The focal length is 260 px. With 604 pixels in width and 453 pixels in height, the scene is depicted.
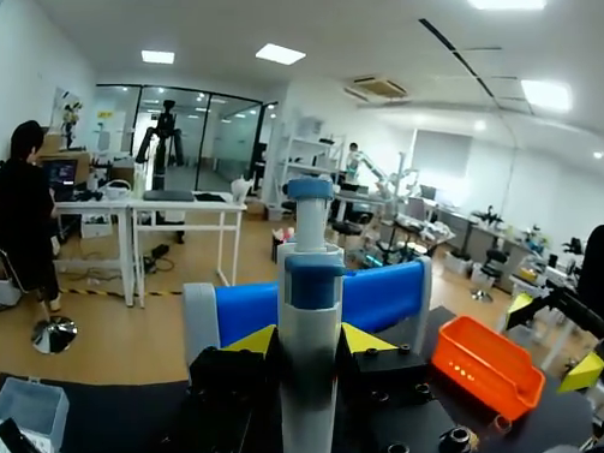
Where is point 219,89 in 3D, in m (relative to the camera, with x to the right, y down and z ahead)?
(-1.811, -2.989, 4.780)

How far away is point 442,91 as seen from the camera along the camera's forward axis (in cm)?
299.8

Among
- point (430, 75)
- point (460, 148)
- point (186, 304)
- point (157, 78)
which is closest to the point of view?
point (186, 304)

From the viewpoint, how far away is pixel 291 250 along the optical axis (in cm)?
9.1

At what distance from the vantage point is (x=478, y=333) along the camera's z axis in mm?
480

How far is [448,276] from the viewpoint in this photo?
3.122m

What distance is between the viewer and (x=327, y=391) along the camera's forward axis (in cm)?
9.0

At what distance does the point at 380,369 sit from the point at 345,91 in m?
4.846

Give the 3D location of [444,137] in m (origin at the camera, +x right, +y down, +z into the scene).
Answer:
(3.279, -2.068, 4.966)

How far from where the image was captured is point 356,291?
235mm

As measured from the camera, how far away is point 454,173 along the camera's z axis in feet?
15.922

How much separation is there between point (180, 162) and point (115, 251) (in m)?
1.259

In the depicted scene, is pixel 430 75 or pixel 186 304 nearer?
pixel 186 304

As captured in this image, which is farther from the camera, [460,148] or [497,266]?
[460,148]

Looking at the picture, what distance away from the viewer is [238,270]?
92.96 inches

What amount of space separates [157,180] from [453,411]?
3.023m

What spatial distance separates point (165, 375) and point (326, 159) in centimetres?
457.3

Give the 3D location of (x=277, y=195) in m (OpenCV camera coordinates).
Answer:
(-0.449, -0.585, 4.749)

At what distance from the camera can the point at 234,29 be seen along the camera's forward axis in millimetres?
2353

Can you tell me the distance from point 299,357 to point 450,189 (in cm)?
596.3

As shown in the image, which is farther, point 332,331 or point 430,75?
point 430,75

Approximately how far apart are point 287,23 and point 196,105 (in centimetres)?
339.4

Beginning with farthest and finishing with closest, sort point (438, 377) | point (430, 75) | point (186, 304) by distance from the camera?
point (430, 75), point (438, 377), point (186, 304)
